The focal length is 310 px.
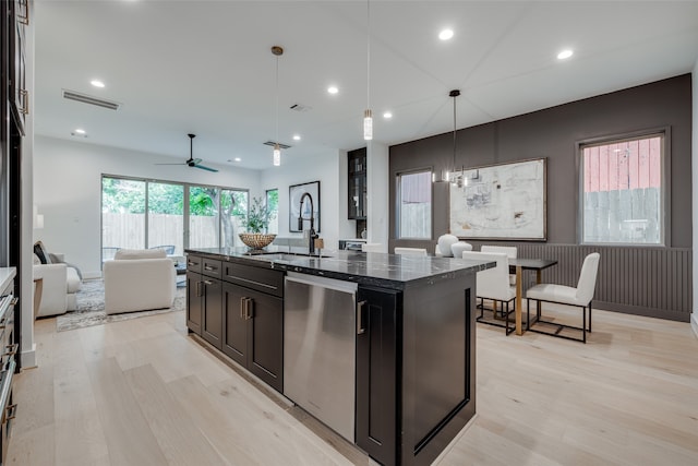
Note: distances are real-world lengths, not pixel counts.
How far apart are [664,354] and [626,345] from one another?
250 millimetres

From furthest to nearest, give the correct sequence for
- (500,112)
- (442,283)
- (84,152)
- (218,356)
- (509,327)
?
1. (84,152)
2. (500,112)
3. (509,327)
4. (218,356)
5. (442,283)

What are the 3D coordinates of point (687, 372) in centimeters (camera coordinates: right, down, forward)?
(251, 103, 232)

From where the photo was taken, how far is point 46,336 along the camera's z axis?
3074 mm

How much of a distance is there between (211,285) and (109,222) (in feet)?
18.7

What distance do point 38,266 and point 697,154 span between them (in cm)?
720

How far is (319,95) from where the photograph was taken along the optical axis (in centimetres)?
402

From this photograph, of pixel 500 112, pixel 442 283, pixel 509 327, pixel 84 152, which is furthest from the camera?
pixel 84 152

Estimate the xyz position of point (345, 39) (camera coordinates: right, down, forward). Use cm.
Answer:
(-3, -174, 282)

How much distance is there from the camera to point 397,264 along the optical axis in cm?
182

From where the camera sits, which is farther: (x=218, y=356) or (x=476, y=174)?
(x=476, y=174)

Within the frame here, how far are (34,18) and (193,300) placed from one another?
2.58 m

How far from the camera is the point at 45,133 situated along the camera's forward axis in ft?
18.9

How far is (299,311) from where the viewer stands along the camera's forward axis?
5.74 feet

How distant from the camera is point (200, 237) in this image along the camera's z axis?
8062 millimetres

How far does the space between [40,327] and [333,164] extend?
17.2ft

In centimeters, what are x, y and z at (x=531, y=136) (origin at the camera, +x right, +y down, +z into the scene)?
(269, -141, 461)

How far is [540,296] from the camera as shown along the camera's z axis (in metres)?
3.16

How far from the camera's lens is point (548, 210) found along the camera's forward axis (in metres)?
4.46

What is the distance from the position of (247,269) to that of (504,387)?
1.94 meters

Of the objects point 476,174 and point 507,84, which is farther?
point 476,174

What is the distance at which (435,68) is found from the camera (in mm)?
3312

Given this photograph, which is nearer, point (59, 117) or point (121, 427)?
point (121, 427)
